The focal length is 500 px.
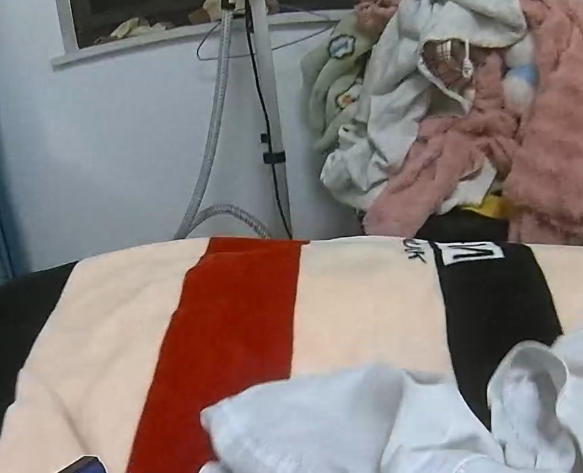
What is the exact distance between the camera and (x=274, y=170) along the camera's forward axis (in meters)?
1.20

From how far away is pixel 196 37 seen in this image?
53.59 inches

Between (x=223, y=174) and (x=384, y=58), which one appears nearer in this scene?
(x=384, y=58)

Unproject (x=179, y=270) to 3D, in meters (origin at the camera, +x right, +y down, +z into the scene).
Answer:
(-0.081, 0.024, 0.362)

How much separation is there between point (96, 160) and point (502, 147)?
115.5 centimetres

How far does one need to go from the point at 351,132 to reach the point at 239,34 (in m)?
0.38

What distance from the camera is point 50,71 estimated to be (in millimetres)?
1385

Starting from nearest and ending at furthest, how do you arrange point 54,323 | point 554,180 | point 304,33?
point 54,323 → point 554,180 → point 304,33

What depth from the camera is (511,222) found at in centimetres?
89.0

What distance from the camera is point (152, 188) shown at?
1.51 metres

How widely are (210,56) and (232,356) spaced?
126.7 centimetres

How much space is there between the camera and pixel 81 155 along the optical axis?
4.841 feet

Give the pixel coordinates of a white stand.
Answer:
[268,94]

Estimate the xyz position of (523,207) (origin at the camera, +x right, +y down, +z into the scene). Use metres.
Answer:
(0.418, -0.069, 0.852)

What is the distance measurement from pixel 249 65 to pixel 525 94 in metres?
0.68

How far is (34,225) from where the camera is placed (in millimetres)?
1547

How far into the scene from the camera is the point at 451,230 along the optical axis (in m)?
0.90

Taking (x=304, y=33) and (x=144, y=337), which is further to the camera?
(x=304, y=33)
